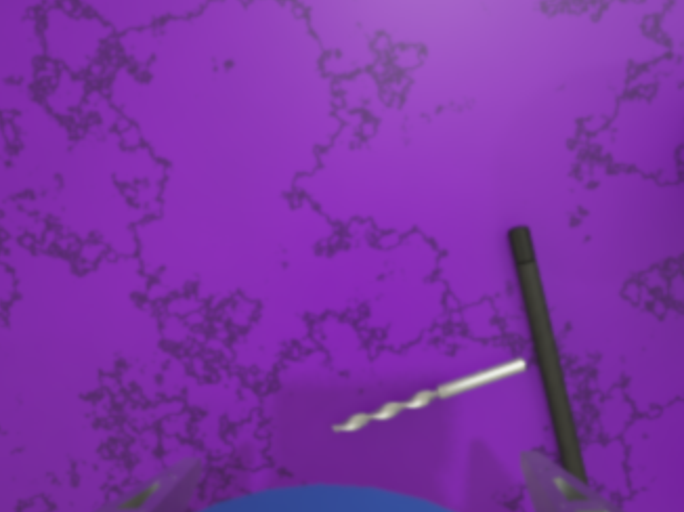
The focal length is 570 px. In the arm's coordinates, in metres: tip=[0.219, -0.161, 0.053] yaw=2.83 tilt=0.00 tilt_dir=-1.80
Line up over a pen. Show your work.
Pen: pixel (546, 351)
Where the gripper would land: (372, 357)
Error right in the picture ≈ 0.065 m
Error up in the picture ≈ 0.004 m
Picture right, in the arm's axes = (cos(yaw), sin(yaw)) = (cos(2.83), sin(2.83)) = (-0.952, 0.307)
Picture up, in the arm's axes = (-sin(yaw), cos(yaw)) = (-0.307, -0.952)
Move = error right × picture right + error up × picture up = 0.065 × (-0.952, 0.307) + 0.004 × (-0.307, -0.952) = (-0.063, 0.016) m
New position = tip + move = (0.219, -0.161) + (-0.063, 0.016) = (0.156, -0.145) m
Distance to move = √((-0.063)² + 0.016²) = 0.065 m
Lined up before moving (within 0.02 m)? 0.065 ≥ 0.02, so no
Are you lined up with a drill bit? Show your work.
Drill bit: pixel (439, 391)
Where the gripper would land: (372, 357)
Error right in the picture ≈ 0.026 m
Error up in the picture ≈ -0.012 m
Picture right, in the arm's axes = (cos(yaw), sin(yaw)) = (cos(2.83), sin(2.83)) = (-0.952, 0.307)
Picture up, in the arm's axes = (-sin(yaw), cos(yaw)) = (-0.307, -0.952)
Move = error right × picture right + error up × picture up = 0.026 × (-0.952, 0.307) + (-0.012) × (-0.307, -0.952) = (-0.021, 0.019) m
New position = tip + move = (0.219, -0.161) + (-0.021, 0.019) = (0.198, -0.142) m
Distance to move = √((-0.021)² + 0.019²) = 0.028 m
Lined up (within 0.02 m)? 0.028 ≥ 0.02, so no
